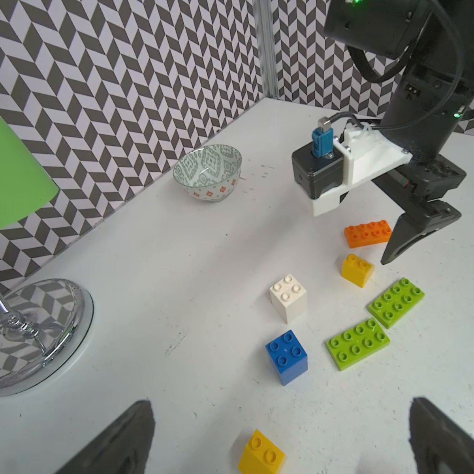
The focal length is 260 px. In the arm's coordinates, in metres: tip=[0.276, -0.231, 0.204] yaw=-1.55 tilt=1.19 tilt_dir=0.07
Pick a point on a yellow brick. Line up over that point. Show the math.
Yellow brick: at (261, 453)
Where the gripper would land: (292, 460)
Error right in the picture ≈ -0.025 m
Error up in the picture ≈ 0.004 m
Picture right, in the arm's axes = (cos(yaw), sin(yaw)) = (cos(-1.55), sin(-1.55)) = (0.021, -1.000)
Picture up, in the arm's axes = (-sin(yaw), cos(yaw)) = (1.000, 0.021)
Move = error right × picture right + error up × picture up = -0.025 × (0.021, -1.000) + 0.004 × (1.000, 0.021) = (0.003, 0.025) m
New position = tip + move = (0.276, -0.231) + (0.003, 0.025) = (0.279, -0.206) m
Length of the move = √(0.003² + 0.025²) = 0.025 m
Lined up before the move (within 0.02 m)? 0.025 ≥ 0.02, so no
